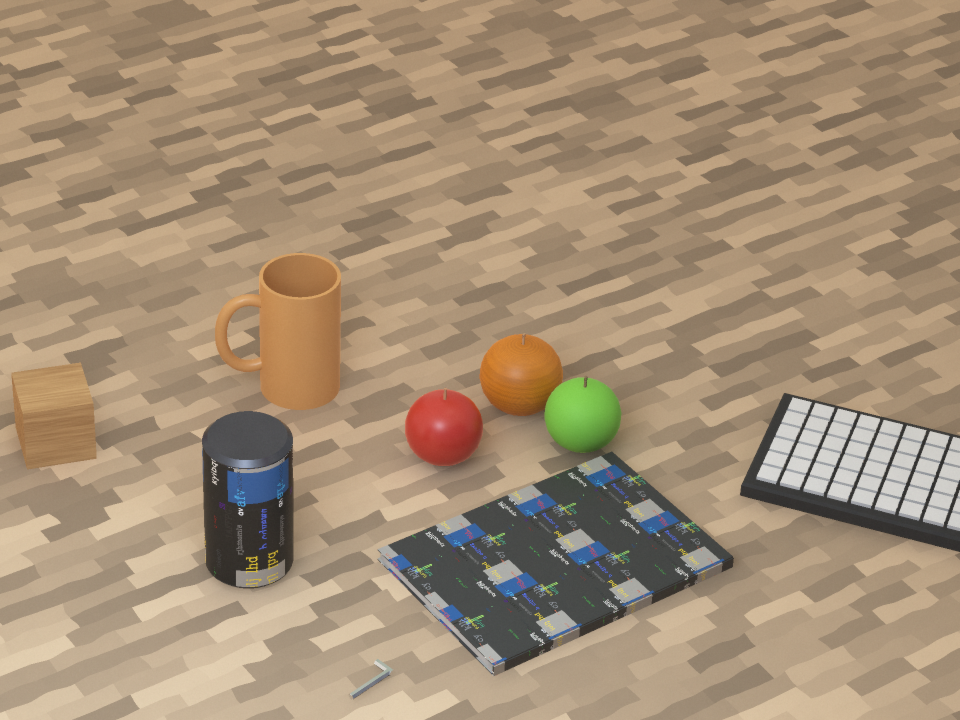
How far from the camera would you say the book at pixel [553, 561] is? Around 201 cm.
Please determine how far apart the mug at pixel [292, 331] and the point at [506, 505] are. Around 22 cm.
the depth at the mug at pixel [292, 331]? Around 211 cm.
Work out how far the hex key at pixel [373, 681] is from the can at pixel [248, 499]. Around 16 cm.
